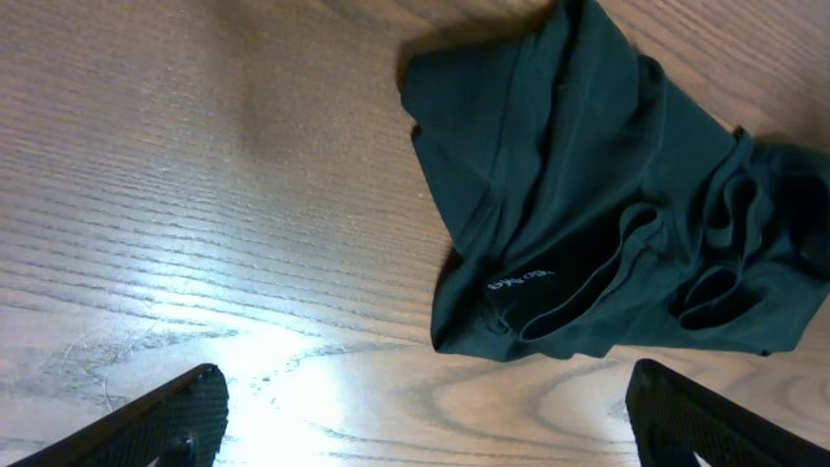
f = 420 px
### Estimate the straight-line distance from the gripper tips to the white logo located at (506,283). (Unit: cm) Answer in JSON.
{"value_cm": 20.1}

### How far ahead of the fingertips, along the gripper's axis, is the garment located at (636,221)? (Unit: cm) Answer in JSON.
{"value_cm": 20.4}

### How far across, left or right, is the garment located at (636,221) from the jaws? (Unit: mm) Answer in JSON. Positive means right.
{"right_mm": 156}

